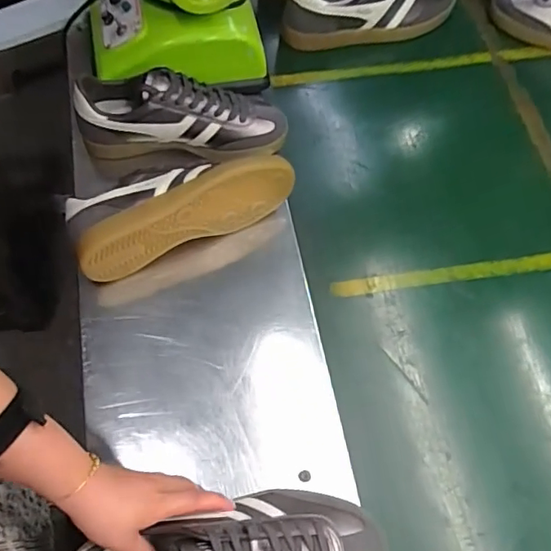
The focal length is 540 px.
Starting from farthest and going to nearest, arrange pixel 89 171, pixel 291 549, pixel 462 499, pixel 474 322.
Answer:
pixel 89 171, pixel 474 322, pixel 462 499, pixel 291 549

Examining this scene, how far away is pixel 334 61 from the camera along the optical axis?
0.86 meters

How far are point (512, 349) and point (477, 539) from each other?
0.21 meters

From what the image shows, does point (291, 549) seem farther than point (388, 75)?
No

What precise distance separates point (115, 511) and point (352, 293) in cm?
37.8

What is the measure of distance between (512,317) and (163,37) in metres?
0.54

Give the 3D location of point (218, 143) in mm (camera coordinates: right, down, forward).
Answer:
(-76, -165, 691)

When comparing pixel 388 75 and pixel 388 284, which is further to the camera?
pixel 388 75

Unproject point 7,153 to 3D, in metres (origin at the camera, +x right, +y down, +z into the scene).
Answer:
(-0.776, -0.347, 1.510)

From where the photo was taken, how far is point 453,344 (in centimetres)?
64.9

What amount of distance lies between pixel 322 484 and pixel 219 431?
11.8 centimetres

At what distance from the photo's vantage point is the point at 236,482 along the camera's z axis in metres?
0.53

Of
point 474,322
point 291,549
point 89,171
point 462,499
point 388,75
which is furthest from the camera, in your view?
point 388,75

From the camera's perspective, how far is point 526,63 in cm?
89.7

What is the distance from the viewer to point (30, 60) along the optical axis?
165.6cm

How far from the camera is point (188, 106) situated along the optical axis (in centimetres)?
64.6

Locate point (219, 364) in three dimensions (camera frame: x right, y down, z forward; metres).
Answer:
(-0.063, 0.099, 0.585)

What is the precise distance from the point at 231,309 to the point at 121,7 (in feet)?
1.44

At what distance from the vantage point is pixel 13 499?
49.7 centimetres

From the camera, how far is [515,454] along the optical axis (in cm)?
61.3

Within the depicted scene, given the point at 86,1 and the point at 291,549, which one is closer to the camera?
the point at 291,549

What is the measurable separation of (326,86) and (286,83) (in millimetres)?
60

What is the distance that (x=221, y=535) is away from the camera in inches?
16.81
